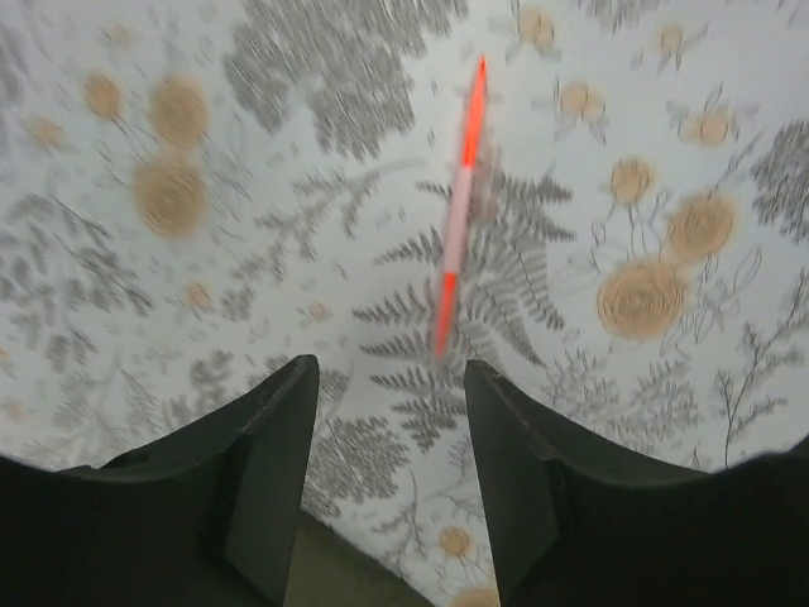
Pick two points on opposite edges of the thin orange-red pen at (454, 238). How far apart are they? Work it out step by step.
Actual span ≈ 14.2 cm
Endpoints: (437, 357), (482, 57)
Span in the image = sqrt((482 - 437)^2 + (357 - 57)^2) = 303 px
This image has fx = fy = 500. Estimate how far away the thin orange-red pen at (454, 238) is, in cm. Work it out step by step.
Distance = focal length * actual span / span in the image = 500 * 14.2 / 303 = 23.4 cm
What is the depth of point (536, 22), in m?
0.207
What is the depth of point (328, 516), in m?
0.300
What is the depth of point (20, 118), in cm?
24.6
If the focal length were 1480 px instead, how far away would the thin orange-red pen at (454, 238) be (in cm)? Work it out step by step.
Distance = focal length * actual span / span in the image = 1480 * 14.2 / 303 = 69.4 cm
